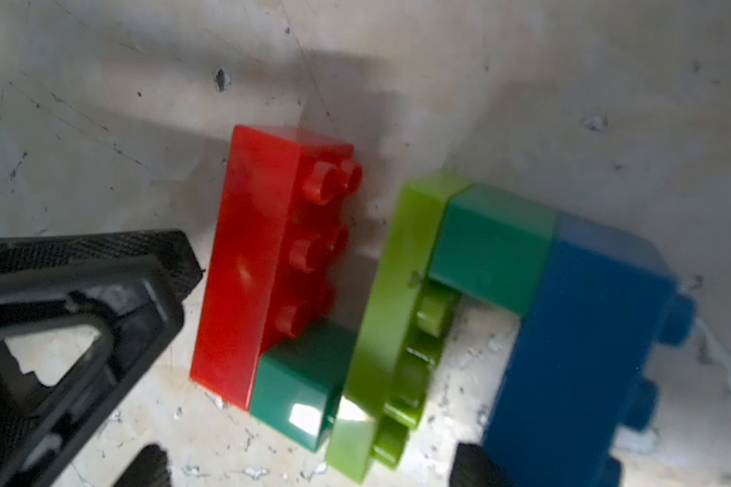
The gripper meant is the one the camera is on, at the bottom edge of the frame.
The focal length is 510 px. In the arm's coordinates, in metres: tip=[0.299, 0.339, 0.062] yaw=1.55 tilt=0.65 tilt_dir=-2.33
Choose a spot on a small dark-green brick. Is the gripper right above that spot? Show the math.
Small dark-green brick: at (298, 378)
Going straight down, the gripper lands at: (338, 426)
Offset right in the image ~ -0.010 m
Offset up in the image ~ 0.009 m
Image right, in the arm's axes = (cos(yaw), sin(yaw)) = (cos(1.55), sin(1.55)) = (0.021, 1.000)
Image up, in the arm's axes = (-sin(yaw), cos(yaw)) = (-1.000, 0.021)
Move = offset right * image right + offset up * image up = -0.010 * (0.021, 1.000) + 0.009 * (-1.000, 0.021) = (-0.009, -0.010) m
Goal = tip + move = (0.299, 0.339) + (-0.009, -0.010) = (0.290, 0.329) m
Distance to move = sqrt((-0.009)**2 + (-0.010)**2) = 0.013 m
Lined up (within 0.02 m)? 0.013 < 0.02, so yes
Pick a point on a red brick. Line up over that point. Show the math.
Red brick: at (252, 252)
Going straight down, the gripper lands at: (338, 426)
Offset right in the image ~ -0.022 m
Offset up in the image ~ 0.035 m
Image right, in the arm's axes = (cos(yaw), sin(yaw)) = (cos(1.55), sin(1.55)) = (0.021, 1.000)
Image up, in the arm's axes = (-sin(yaw), cos(yaw)) = (-1.000, 0.021)
Move = offset right * image right + offset up * image up = -0.022 * (0.021, 1.000) + 0.035 * (-1.000, 0.021) = (-0.035, -0.021) m
Goal = tip + move = (0.299, 0.339) + (-0.035, -0.021) = (0.264, 0.318) m
Distance to move = sqrt((-0.035)**2 + (-0.021)**2) = 0.041 m
Lined up before moving (within 0.02 m)? 0.041 >= 0.02, so no
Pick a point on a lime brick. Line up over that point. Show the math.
Lime brick: at (389, 313)
Going straight down, the gripper lands at: (338, 426)
Offset right in the image ~ 0.012 m
Offset up in the image ~ 0.026 m
Image right, in the arm's axes = (cos(yaw), sin(yaw)) = (cos(1.55), sin(1.55)) = (0.021, 1.000)
Image up, in the arm's axes = (-sin(yaw), cos(yaw)) = (-1.000, 0.021)
Move = offset right * image right + offset up * image up = 0.012 * (0.021, 1.000) + 0.026 * (-1.000, 0.021) = (-0.026, 0.013) m
Goal = tip + move = (0.299, 0.339) + (-0.026, 0.013) = (0.273, 0.352) m
Distance to move = sqrt((-0.026)**2 + 0.013**2) = 0.029 m
Lined up before moving (within 0.02 m)? 0.029 >= 0.02, so no
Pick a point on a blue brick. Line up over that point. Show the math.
Blue brick: at (565, 370)
Going straight down, the gripper lands at: (338, 426)
Offset right in the image ~ 0.044 m
Offset up in the image ~ 0.021 m
Image right, in the arm's axes = (cos(yaw), sin(yaw)) = (cos(1.55), sin(1.55)) = (0.021, 1.000)
Image up, in the arm's axes = (-sin(yaw), cos(yaw)) = (-1.000, 0.021)
Move = offset right * image right + offset up * image up = 0.044 * (0.021, 1.000) + 0.021 * (-1.000, 0.021) = (-0.020, 0.044) m
Goal = tip + move = (0.299, 0.339) + (-0.020, 0.044) = (0.279, 0.383) m
Distance to move = sqrt((-0.020)**2 + 0.044**2) = 0.048 m
Lined up before moving (within 0.02 m)? 0.048 >= 0.02, so no
